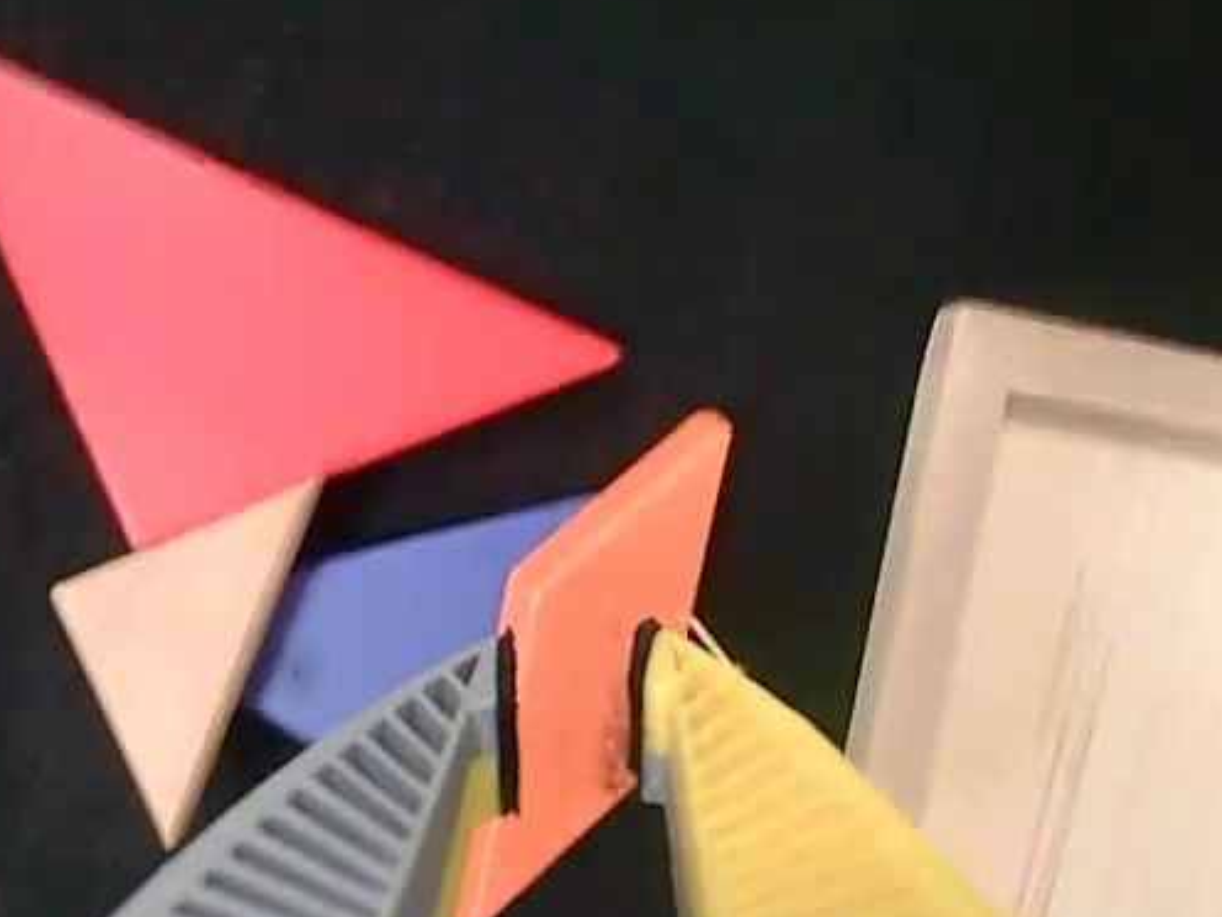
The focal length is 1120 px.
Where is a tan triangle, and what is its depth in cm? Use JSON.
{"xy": [183, 637], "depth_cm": 13.6}
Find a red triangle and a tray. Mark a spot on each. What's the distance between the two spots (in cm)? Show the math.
Red triangle: at (232, 319), depth ~ 13.9 cm
Tray: at (969, 415), depth ~ 15.5 cm
Offset across the image ~ 9.8 cm
Depth offset = 15.5 - 13.9 = 1.6 cm
Distance = sqrt(offset across the image**2 + depth offset**2) = sqrt(9.8**2 + 1.6**2) = 9.9 cm
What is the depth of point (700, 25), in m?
0.150
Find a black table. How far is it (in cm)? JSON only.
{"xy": [1092, 122], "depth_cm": 15.5}
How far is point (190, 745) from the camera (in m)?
0.137
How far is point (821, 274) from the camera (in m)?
0.154
